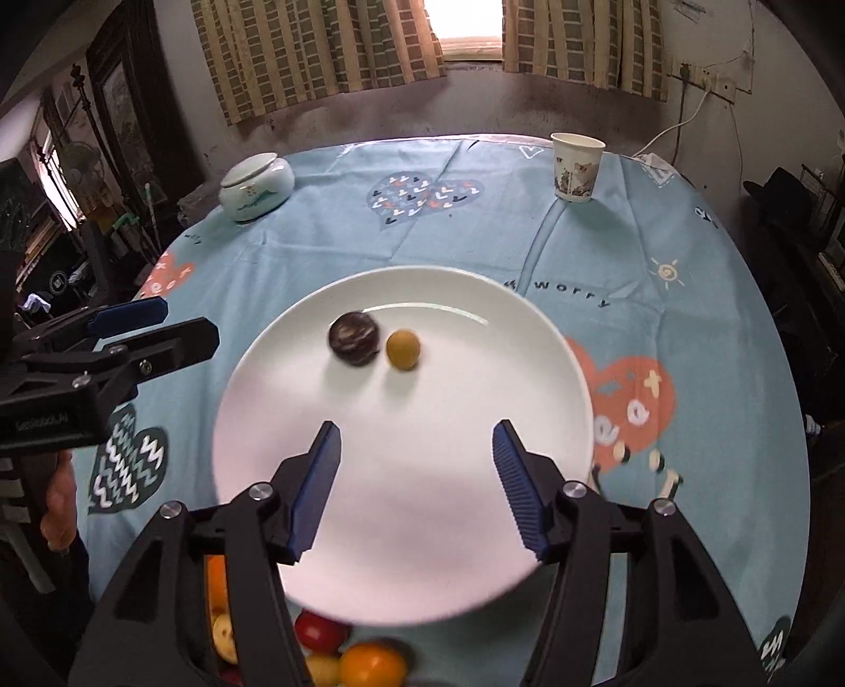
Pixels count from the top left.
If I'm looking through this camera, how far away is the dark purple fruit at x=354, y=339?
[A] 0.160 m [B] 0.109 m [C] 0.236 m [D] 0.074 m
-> C
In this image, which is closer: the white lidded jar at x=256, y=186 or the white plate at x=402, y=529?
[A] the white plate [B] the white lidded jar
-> A
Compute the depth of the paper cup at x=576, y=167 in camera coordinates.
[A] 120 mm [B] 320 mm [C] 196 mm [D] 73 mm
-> B
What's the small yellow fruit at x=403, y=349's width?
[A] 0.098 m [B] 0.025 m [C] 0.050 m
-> B
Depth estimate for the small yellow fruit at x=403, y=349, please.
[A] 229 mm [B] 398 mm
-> A
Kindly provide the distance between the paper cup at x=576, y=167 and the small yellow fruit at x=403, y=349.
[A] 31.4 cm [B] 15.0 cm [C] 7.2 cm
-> A
